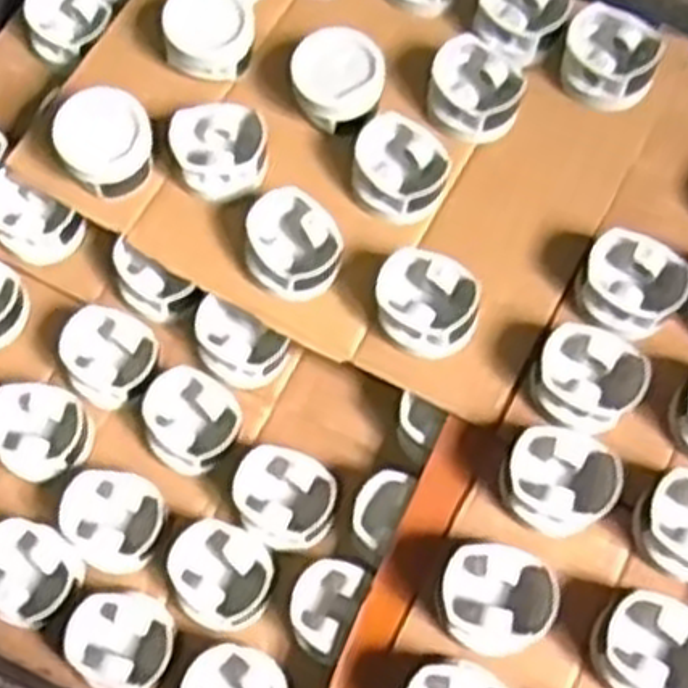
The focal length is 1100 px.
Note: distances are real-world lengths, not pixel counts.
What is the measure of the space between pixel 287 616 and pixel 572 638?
205 mm

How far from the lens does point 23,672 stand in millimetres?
824

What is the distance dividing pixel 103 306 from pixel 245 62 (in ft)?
0.803

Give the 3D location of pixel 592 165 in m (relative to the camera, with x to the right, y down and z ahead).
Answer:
(0.202, -0.146, 0.908)

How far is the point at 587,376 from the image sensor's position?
32.62 inches

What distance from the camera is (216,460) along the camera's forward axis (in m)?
0.848

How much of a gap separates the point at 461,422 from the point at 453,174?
8.17 inches

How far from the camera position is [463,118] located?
2.949ft

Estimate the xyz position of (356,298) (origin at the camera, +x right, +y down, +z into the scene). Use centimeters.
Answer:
(1.0, -3.6, 87.3)

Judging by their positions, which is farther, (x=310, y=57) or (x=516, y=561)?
(x=310, y=57)

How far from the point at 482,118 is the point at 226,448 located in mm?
336

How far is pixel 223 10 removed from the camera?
2.991 ft

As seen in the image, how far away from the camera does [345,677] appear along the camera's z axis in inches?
30.51

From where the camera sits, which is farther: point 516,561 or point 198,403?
point 198,403

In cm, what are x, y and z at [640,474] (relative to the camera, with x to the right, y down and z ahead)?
(21.0, 9.2, 79.7)

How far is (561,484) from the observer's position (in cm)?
80.3

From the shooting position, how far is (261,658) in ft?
2.638

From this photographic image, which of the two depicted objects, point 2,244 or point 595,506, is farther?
point 2,244

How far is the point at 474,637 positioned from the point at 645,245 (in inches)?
12.58

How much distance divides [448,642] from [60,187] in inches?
18.61

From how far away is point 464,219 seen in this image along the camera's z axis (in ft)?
2.941
